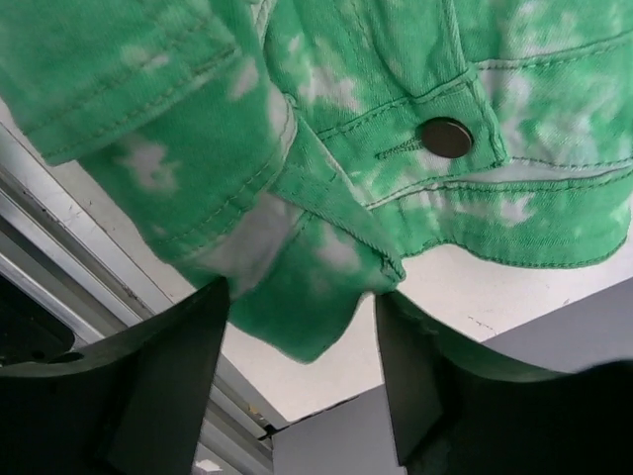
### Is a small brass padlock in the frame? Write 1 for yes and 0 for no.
0

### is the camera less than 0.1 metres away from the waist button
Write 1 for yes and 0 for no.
0

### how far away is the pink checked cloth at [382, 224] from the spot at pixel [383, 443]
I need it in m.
I don't see the pink checked cloth anywhere in the frame.

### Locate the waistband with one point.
[534, 224]

